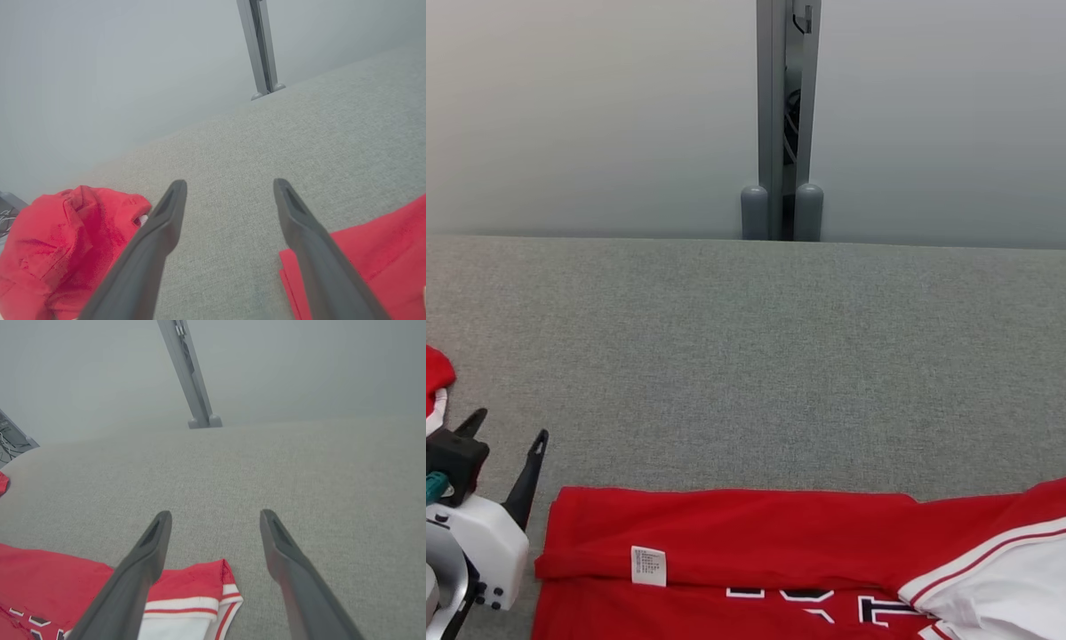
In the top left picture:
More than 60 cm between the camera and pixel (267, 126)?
No
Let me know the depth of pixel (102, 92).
62 cm
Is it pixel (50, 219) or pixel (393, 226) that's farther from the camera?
Pixel (50, 219)
